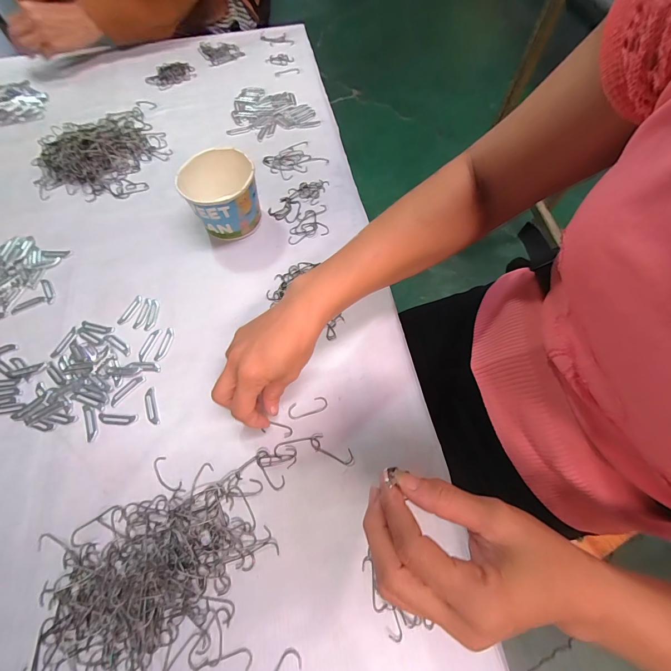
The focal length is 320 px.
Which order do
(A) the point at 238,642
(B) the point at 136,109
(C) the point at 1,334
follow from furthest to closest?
(B) the point at 136,109 → (C) the point at 1,334 → (A) the point at 238,642

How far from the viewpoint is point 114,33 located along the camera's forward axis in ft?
1.991

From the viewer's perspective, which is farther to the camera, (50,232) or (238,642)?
(50,232)

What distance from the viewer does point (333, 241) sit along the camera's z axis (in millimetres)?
432

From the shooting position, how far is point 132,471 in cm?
31.5

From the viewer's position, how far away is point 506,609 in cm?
15.2

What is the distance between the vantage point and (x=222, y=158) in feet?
1.333

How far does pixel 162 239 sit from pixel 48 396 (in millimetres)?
229

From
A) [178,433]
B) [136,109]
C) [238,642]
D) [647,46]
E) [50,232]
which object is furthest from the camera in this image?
[136,109]

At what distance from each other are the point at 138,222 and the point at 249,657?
20.00 inches

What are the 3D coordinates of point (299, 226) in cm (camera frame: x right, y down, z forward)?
(-5.0, -14.9, 43.8)

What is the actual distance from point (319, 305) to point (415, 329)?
228 mm

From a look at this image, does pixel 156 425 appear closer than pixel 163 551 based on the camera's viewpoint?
No

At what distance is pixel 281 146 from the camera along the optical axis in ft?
1.664

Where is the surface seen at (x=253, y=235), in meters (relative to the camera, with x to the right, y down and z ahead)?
(-0.111, -0.136, 0.433)

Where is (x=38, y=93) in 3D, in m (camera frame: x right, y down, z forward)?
(-0.532, -0.432, 0.572)

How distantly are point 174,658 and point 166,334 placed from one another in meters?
0.294

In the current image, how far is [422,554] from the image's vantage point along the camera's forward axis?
164 millimetres

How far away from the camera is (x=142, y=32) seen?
62.9 cm

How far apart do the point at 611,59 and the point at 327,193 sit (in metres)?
0.332

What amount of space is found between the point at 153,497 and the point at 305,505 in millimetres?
146

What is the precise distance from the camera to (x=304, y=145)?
0.509 metres
